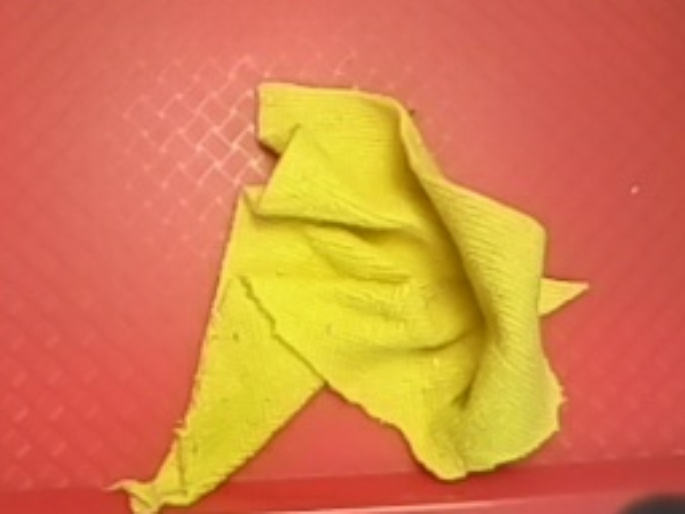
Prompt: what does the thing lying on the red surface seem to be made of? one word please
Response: fabric

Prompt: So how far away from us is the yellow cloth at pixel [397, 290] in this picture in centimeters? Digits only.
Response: 27.3

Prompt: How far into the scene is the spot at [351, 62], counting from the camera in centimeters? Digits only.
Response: 29.9

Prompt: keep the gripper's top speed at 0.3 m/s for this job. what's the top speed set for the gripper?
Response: 0.3 m/s

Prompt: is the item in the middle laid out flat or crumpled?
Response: crumpled and partly folded

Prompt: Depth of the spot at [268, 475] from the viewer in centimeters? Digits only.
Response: 27.9

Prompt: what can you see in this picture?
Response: a yellow cloth on a red textured surface, with a bit of something dark in the bottom right corner.

